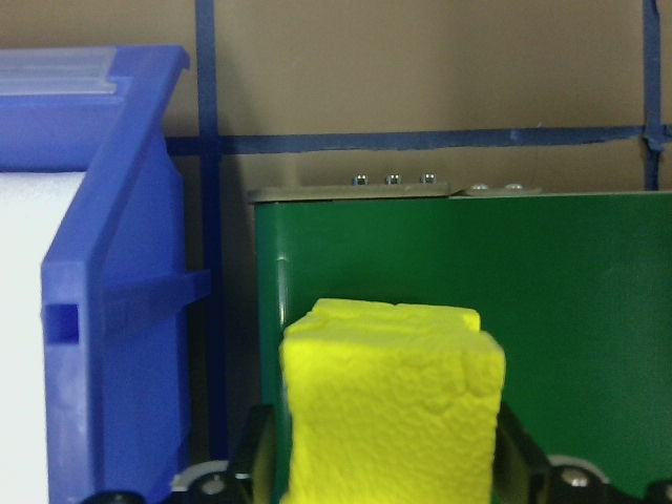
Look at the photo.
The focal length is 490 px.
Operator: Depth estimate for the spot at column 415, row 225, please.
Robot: approx. 195 millimeters
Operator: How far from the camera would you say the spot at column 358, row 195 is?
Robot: approx. 195 millimeters
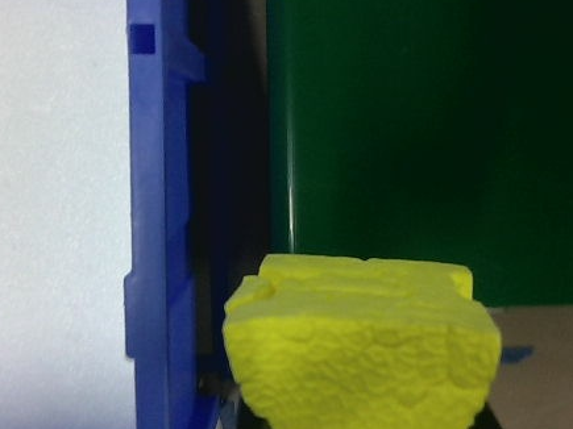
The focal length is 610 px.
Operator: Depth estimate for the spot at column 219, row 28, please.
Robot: approx. 335 millimeters
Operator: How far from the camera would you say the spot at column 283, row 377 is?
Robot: approx. 132 millimeters
